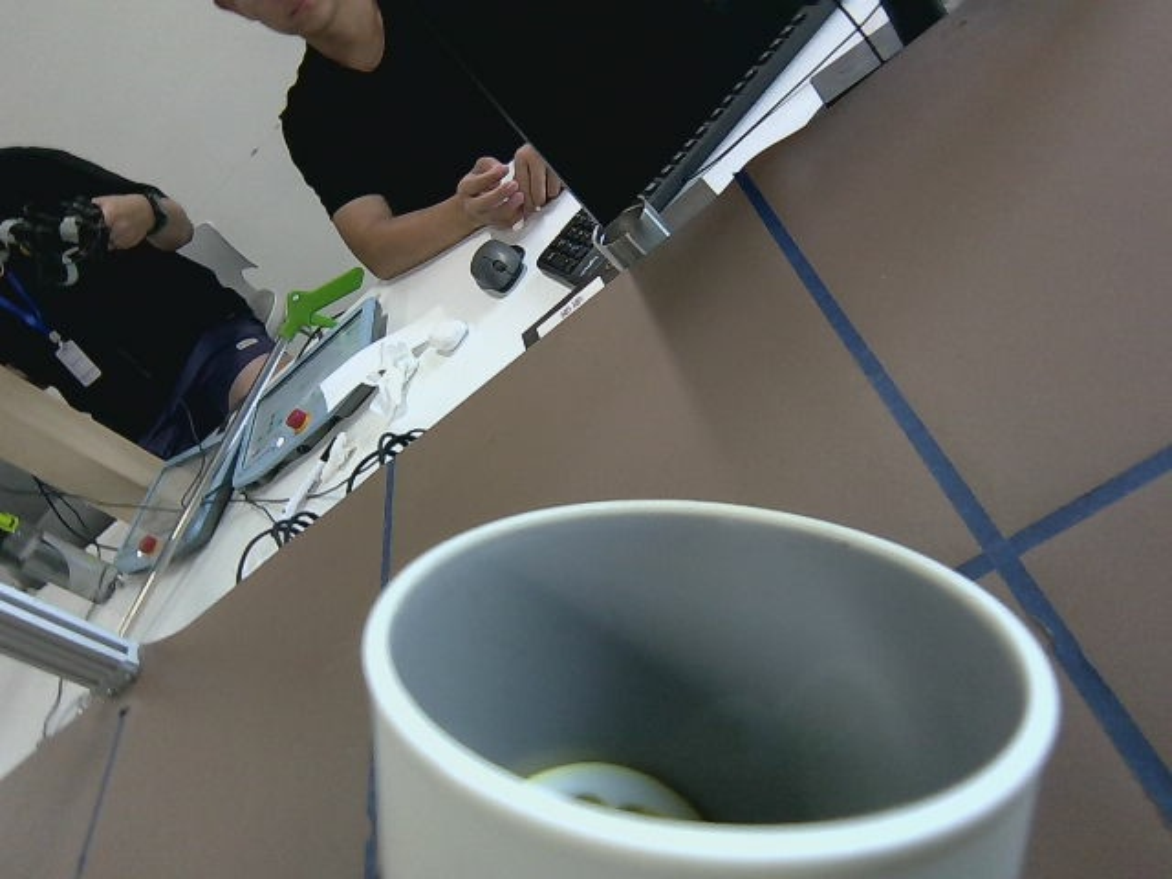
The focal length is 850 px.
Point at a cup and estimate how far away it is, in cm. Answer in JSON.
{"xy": [619, 687], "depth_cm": 15.0}
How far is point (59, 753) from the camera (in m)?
0.928
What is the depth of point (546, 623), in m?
0.142
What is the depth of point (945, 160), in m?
0.525
